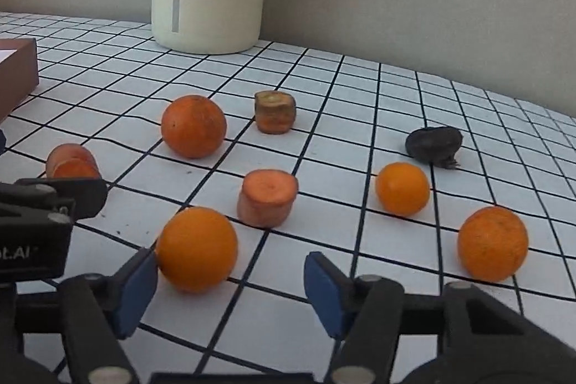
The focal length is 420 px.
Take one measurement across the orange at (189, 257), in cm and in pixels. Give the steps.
Physical size ≈ 3.1 cm
Edge pixels: (167, 280), (228, 219)
Size in the image = √((228 - 167)² + (280 - 219)²) = 86 px
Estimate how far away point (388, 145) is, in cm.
30.0
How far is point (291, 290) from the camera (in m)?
0.176
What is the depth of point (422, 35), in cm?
47.2
